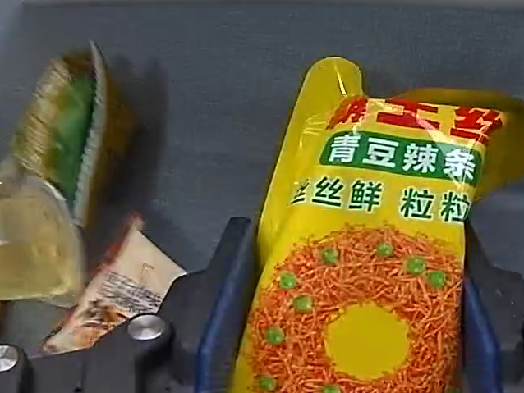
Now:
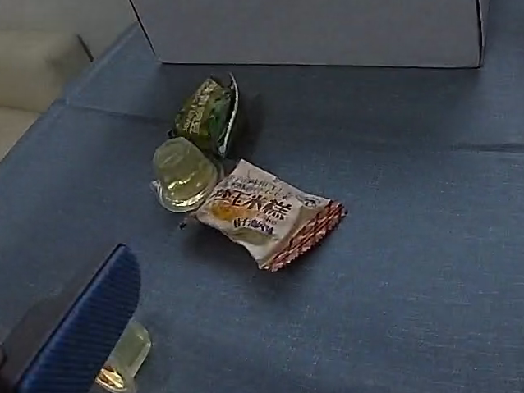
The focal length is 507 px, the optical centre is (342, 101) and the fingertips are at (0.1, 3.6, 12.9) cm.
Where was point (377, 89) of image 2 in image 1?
[371, 52]
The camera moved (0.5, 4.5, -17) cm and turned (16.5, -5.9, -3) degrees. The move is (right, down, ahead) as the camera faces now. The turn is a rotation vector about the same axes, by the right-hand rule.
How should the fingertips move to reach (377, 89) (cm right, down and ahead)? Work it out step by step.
In image 1: (371, 52)
Lens distortion: small
Corrected for the turn = (371, 52) rotated by (-16.5, 5.9, 3) degrees = (424, 203)
Shift in y = 203 − 89 = 114 px
Pixels from centre = 203 − 101 = 102 px
Depth = (focal length × move down − pixels from centre × move ahead) / shift = (507 × 4.5 − 102 × (-17)) / 114 = (2281.5 − (-1734)) / 114 = 4015.5 / 114 = 35.2 cm
Right of the camera = (x − centre x) × depth / focal length = (377 − 342) × 35.2 / 507 = 2.4 cm
Down from the camera = (y − centre y) × depth / focal length = (89 − 101) × 35.2 / 507 = -0.8 cm
Offset = (right, down, depth) − fingertips = (2.4, -0.8, 35.2) − (0.1, 3.6, 12.9) = (2.3, -4.4, 22.3) cm
Between the fingers? no
